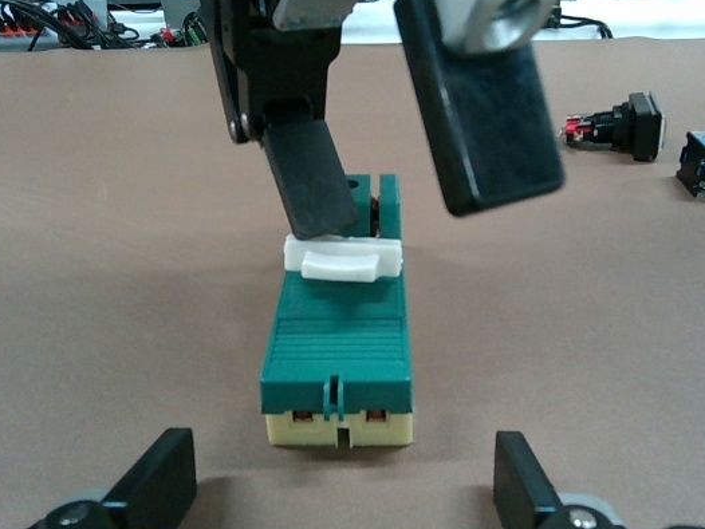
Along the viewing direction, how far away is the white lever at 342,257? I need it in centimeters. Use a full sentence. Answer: Measured from the camera, the white lever at 342,257 is 16.8 centimeters away.
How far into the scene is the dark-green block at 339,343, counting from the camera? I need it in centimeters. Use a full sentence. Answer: Along the camera's viewing axis, the dark-green block at 339,343 is 15.6 centimeters out.
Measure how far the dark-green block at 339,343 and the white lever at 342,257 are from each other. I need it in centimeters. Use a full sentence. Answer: Taking depth into account, the dark-green block at 339,343 and the white lever at 342,257 are 2.9 centimeters apart.
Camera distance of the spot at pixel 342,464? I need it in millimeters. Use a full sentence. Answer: The spot at pixel 342,464 is at a depth of 155 millimeters.
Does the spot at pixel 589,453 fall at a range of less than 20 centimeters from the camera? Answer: Yes.
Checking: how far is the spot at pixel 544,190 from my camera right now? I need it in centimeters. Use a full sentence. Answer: The spot at pixel 544,190 lies at roughly 11.1 centimeters from the camera.
